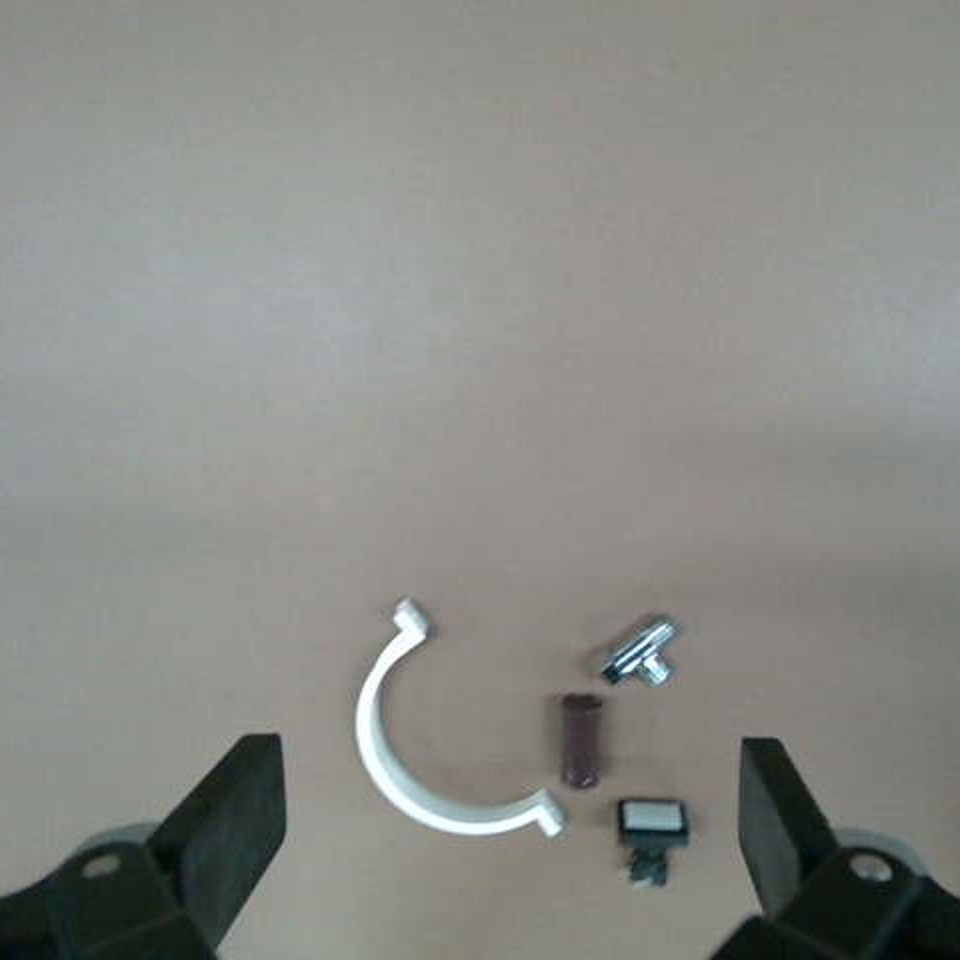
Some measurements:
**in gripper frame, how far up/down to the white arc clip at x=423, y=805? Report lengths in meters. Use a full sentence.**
The gripper's vertical error to the white arc clip at x=423, y=805, expressed in its own frame, is 0.203 m down.

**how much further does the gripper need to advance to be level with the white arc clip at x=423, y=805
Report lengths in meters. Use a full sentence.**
The forward offset of the white arc clip at x=423, y=805 from the gripper's fingertips along the gripper's axis is 0.383 m.

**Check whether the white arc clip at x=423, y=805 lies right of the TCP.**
no

